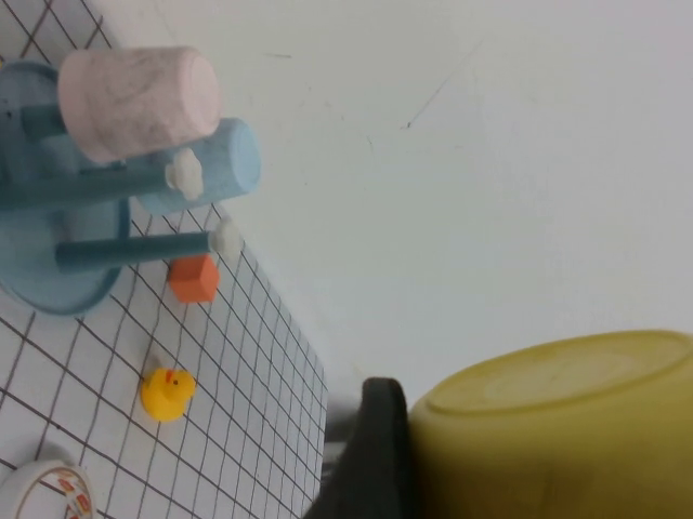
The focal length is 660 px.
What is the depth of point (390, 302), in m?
0.95
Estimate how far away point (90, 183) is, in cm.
44.2
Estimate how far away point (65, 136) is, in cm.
53.3
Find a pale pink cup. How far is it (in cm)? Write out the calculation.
Location: (135, 102)
Endpoints: (60, 107), (220, 102)
Size in the image = sqrt((220 - 60)^2 + (107 - 102)^2) = 160 px
Real size ≈ 10.6 cm
Depth = focal length * real size / size in the image = 660 * 10.6 / 160 = 43.7 cm
